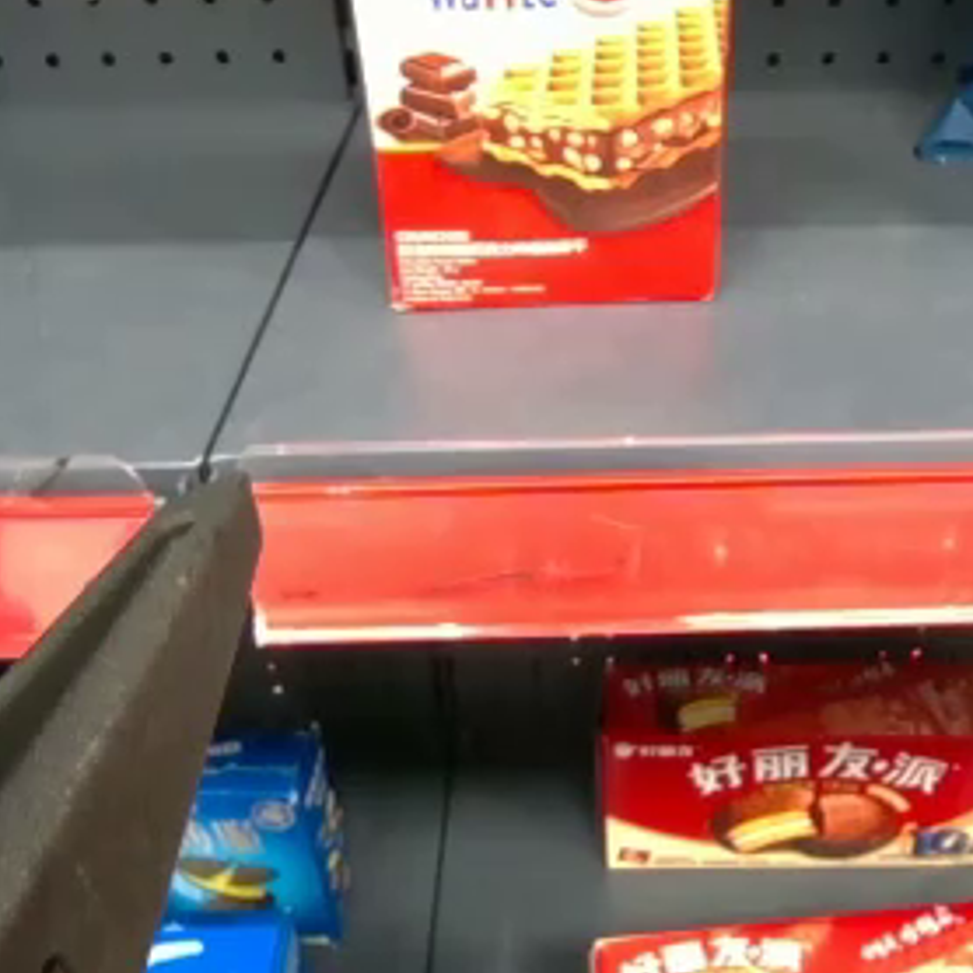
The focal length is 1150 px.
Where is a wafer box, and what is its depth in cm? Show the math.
Position in the image: (547, 117)
Edges: (369, 117), (722, 117)
Size in pixels = 722 − 369 = 353 px
Real size ≈ 10.1 cm
Distance from the camera = focal length × real size ÷ size in pixels = 1150 × 10.1 ÷ 353 = 32.9 cm
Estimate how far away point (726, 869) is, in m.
0.683
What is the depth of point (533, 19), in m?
0.313
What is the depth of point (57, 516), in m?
0.288
